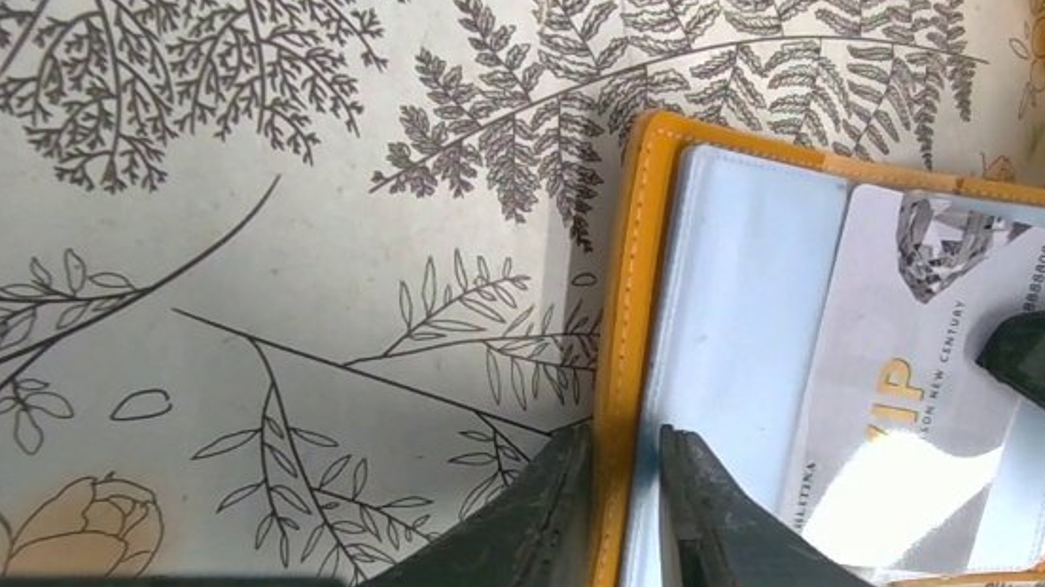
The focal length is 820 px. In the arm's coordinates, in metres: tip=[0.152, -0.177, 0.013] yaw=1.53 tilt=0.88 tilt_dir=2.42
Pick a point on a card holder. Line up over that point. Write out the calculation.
Card holder: pixel (665, 137)
Going straight down, the gripper lands at: (626, 447)
Error right in the picture ≈ 0.009 m
Error up in the picture ≈ 0.055 m
Picture right, in the arm's axes = (cos(yaw), sin(yaw)) = (cos(1.53), sin(1.53)) = (0.041, 0.999)
Picture up, in the arm's axes = (-sin(yaw), cos(yaw)) = (-0.999, 0.041)
Move = error right × picture right + error up × picture up = 0.009 × (0.041, 0.999) + 0.055 × (-0.999, 0.041) = (-0.055, 0.011) m
Target = tip + move = (0.152, -0.177) + (-0.055, 0.011) = (0.097, -0.166) m
Length of the move = √((-0.055)² + 0.011²) = 0.056 m
Lined up before the move (within 0.02 m)? 0.056 ≥ 0.02, so no
